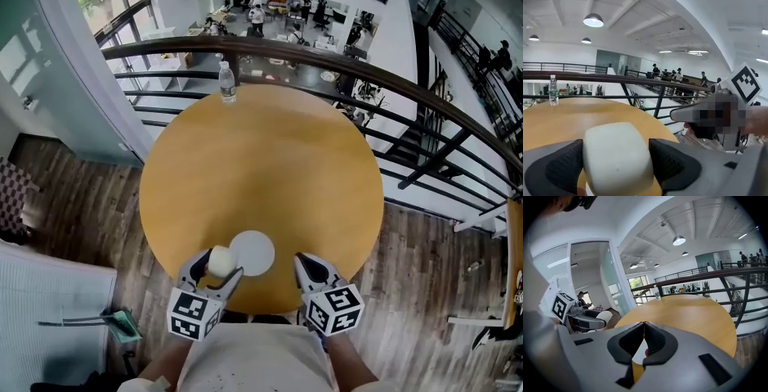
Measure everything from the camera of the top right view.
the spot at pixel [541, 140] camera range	22.6 centimeters
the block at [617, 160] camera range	6.3 centimeters
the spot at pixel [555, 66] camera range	402.1 centimeters
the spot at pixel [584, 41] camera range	433.8 centimeters
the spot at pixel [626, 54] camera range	685.3 centimeters
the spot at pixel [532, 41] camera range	245.1 centimeters
